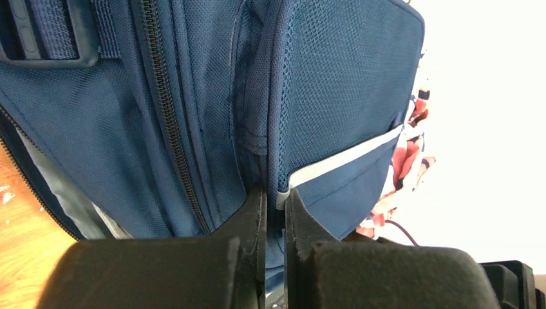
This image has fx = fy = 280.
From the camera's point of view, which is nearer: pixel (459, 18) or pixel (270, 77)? pixel (270, 77)
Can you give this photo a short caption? Gripper reaching into a blue fabric bag
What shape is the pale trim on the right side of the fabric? It is a long, narrow, fairly straight strip.
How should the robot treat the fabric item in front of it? Grip a fold gently, avoiding the zipper teeth
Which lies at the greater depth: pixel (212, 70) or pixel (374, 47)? pixel (374, 47)
